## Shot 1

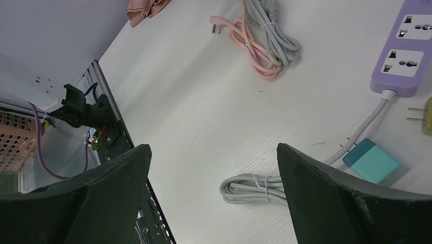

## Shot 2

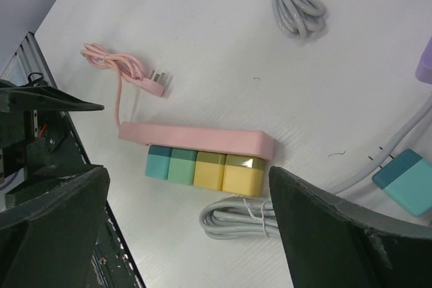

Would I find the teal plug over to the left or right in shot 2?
right

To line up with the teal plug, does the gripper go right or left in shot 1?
right

